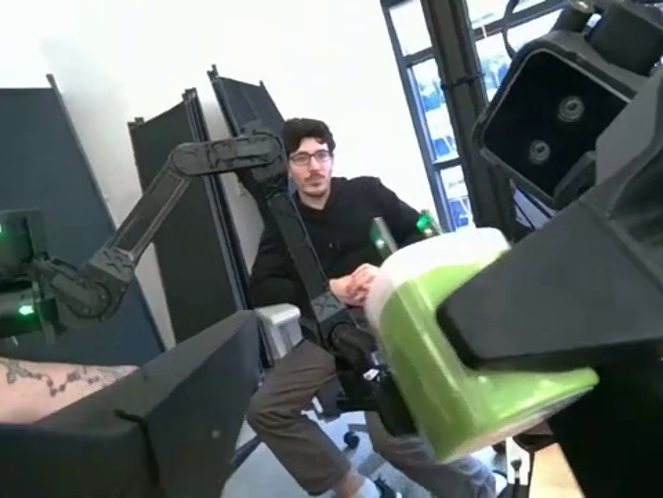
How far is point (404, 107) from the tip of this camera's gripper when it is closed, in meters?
1.956

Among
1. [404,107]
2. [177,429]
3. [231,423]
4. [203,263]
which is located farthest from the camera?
[404,107]

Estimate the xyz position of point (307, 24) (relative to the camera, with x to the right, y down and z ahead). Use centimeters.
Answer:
(-10.0, -95.2, 190.6)

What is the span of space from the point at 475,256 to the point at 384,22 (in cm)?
205.0

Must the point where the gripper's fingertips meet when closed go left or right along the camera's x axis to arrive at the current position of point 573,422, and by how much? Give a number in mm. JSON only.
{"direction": "right", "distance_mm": 30}

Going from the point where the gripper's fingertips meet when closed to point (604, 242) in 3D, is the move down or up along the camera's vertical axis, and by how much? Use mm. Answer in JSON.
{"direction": "up", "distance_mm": 20}

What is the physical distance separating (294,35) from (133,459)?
2.085 meters

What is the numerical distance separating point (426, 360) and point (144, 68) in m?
2.207

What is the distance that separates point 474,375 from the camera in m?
0.074

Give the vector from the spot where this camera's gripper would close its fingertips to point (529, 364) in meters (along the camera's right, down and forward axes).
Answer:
(0.015, 0.000, -0.037)

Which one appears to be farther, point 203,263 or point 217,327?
point 203,263

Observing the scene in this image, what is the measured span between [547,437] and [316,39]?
1.833 meters

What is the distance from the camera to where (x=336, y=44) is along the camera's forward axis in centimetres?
191.5

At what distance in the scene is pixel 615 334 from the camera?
2.71 inches

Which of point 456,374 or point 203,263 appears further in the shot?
point 203,263

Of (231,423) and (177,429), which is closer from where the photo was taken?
(177,429)

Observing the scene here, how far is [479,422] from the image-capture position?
0.072m

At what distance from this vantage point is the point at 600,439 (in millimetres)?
76

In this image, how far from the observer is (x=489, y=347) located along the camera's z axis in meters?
0.071

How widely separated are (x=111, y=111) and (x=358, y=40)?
3.619 ft

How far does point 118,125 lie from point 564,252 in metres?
2.181

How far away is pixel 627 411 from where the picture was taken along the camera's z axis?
69 millimetres

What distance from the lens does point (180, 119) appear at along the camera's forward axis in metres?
1.563

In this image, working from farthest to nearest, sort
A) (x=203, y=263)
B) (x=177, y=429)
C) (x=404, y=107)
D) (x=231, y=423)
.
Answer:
(x=404, y=107), (x=203, y=263), (x=231, y=423), (x=177, y=429)

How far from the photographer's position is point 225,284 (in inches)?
62.45

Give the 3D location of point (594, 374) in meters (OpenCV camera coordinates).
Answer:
(0.044, 0.021, 0.072)

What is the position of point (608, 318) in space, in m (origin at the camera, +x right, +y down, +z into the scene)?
(0.045, 0.011, 0.070)
